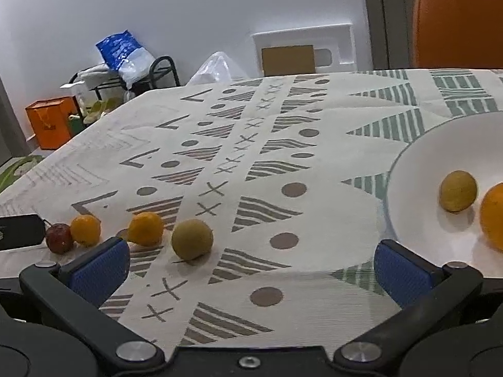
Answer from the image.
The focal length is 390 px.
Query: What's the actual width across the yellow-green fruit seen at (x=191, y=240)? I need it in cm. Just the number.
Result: 2.8
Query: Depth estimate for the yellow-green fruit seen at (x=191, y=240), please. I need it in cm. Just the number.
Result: 23.9
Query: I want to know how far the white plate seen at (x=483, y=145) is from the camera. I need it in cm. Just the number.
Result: 24.0
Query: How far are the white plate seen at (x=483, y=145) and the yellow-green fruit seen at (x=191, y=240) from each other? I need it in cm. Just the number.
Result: 21.4
